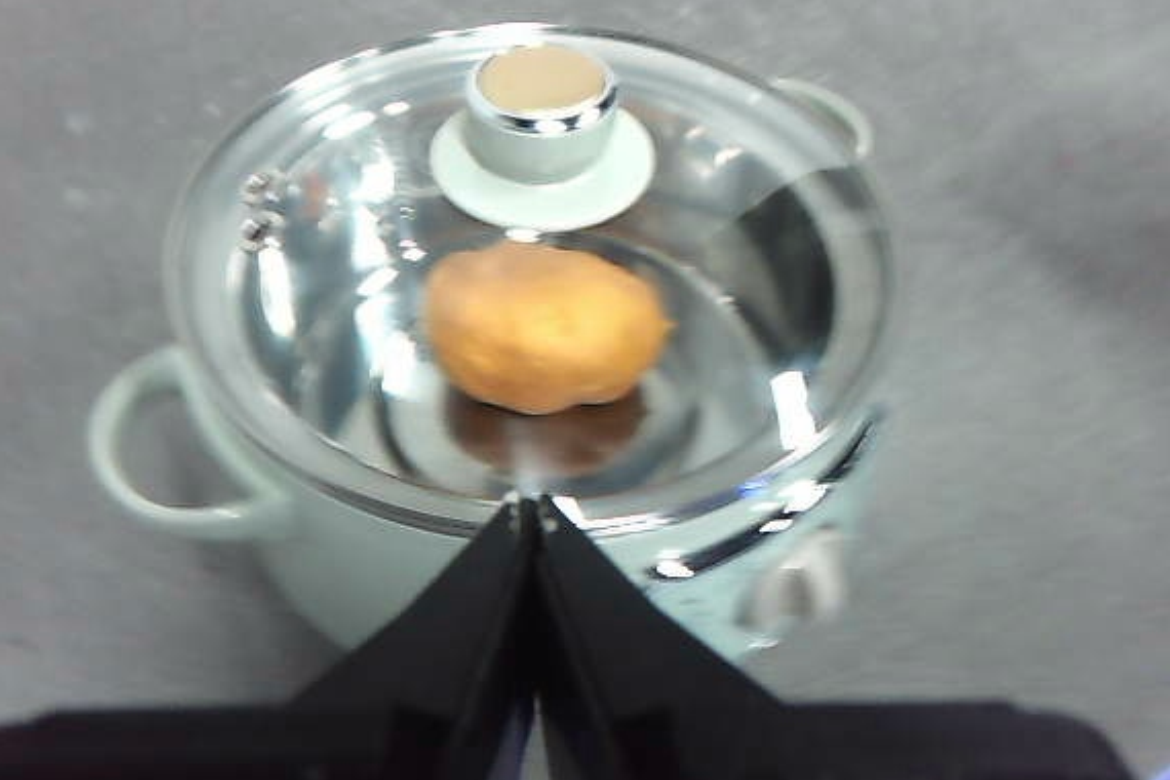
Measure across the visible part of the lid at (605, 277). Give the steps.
Actual size ≈ 24.1 cm
Endpoints: (167, 277), (889, 277)
Size in pixels = 889 − 167 = 722 px
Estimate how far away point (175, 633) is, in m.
0.368
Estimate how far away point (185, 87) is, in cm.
60.9
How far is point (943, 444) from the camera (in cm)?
42.5
